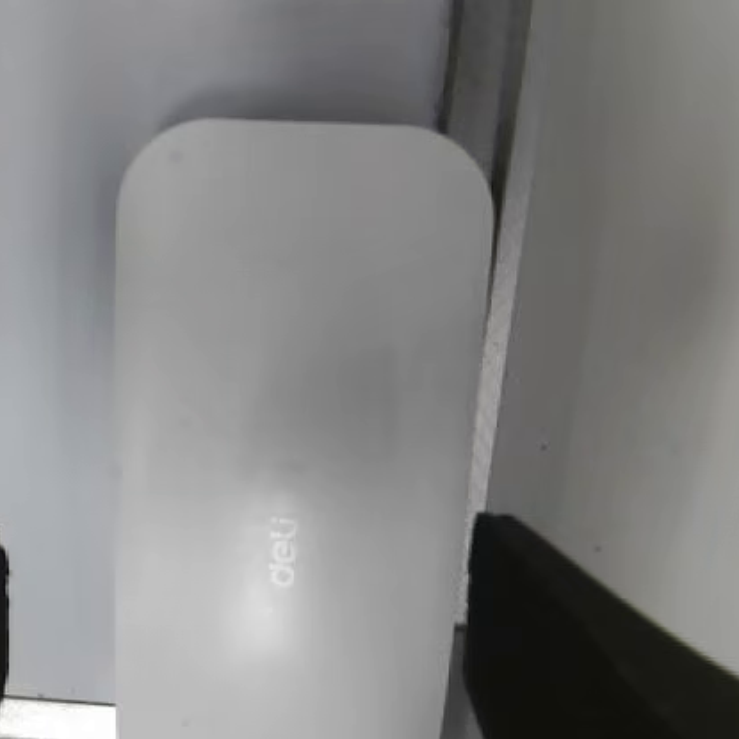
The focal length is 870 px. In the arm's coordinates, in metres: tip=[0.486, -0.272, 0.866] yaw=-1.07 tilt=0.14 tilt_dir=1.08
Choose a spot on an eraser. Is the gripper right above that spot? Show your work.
Eraser: pixel (289, 446)
Spot straight below the gripper: (242, 485)
Gap right in the image ≈ 0.008 m
Gap up in the image ≈ 0.008 m
Image right, in the arm's axes = (cos(yaw), sin(yaw)) = (cos(-1.07), sin(-1.07)) = (0.480, -0.877)
Image up, in the arm's axes = (-sin(yaw), cos(yaw)) = (0.877, 0.480)
Move = gap right · image right + gap up · image up = 0.008 · (0.480, -0.877) + 0.008 · (0.877, 0.480) = (0.011, -0.003) m
Target = tip + move = (0.486, -0.272) + (0.011, -0.003) = (0.497, -0.275) m
Length of the move = √(0.011² + (-0.003)²) = 0.011 m
Lined up (within 0.02 m)? 0.011 < 0.02, so yes
